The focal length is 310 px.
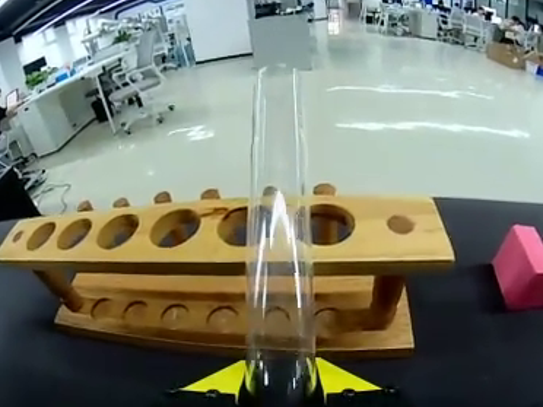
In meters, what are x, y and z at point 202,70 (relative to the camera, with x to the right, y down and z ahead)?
(-1.016, -1.966, 4.155)

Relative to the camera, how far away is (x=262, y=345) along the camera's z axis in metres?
0.084

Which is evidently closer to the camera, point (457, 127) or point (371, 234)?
point (371, 234)

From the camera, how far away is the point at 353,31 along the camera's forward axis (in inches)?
195.12

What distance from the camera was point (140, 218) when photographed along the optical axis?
0.422 feet

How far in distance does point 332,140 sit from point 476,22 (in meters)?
5.091

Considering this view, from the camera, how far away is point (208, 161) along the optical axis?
198.5cm

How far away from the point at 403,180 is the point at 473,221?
60.32 inches

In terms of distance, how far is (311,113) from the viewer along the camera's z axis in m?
2.421

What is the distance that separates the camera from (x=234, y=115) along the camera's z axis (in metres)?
2.538

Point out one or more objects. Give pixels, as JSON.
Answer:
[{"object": "clear test tube", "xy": [282, 277]}]

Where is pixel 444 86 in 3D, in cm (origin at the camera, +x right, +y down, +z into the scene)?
(182.4, -134.8, 281.5)

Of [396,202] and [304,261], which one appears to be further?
[396,202]

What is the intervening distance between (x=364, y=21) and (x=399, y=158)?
15.283ft

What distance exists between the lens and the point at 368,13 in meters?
4.907

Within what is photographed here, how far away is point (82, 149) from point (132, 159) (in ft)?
3.151

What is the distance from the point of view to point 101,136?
2807mm

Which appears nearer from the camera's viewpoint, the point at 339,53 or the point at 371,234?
the point at 371,234
